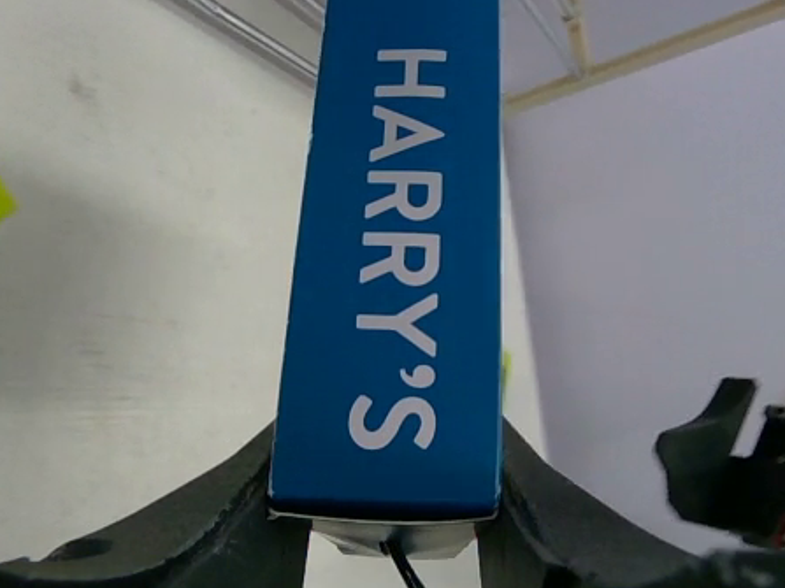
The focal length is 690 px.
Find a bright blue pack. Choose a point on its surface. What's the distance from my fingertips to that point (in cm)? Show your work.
Where the fingertips would meet: at (399, 417), depth ≈ 14.9 cm
Bright blue pack: at (388, 395), depth ≈ 10.1 cm
Forward = object depth - fingertip depth = 10.1 - 14.9 = -4.8 cm
Right of the fingertips ≈ 0.0 cm
Down from the fingertips ≈ -0.9 cm
Distance = √(forward² + right² + down²) = √((-4.8)² + 0.0² + (-0.9)²) = 4.9 cm
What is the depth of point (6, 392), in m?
0.309
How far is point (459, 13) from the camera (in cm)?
12.8
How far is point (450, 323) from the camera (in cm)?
10.5
